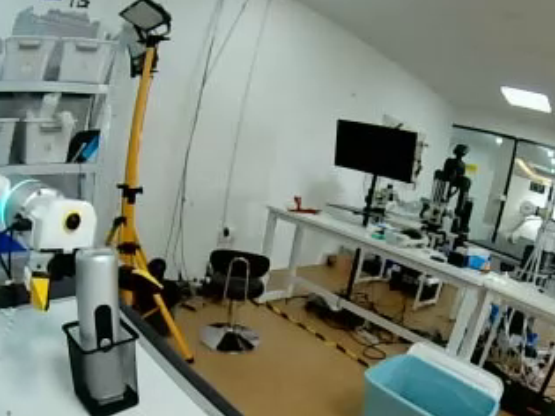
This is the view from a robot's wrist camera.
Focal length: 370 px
Work out how far the point at (36, 404) is from the camera's viewpoint. Give it in m. Return JSON. Answer: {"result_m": 0.35}
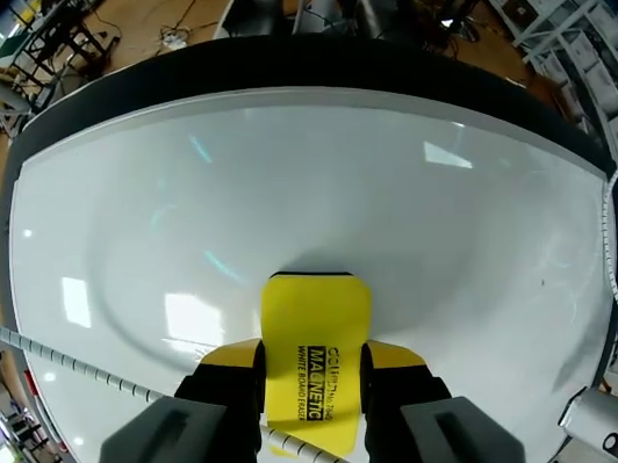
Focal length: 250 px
Work out how far the point at (350, 427) is from the camera's viewpoint. Give it in m. Return JSON. Answer: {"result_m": 0.09}
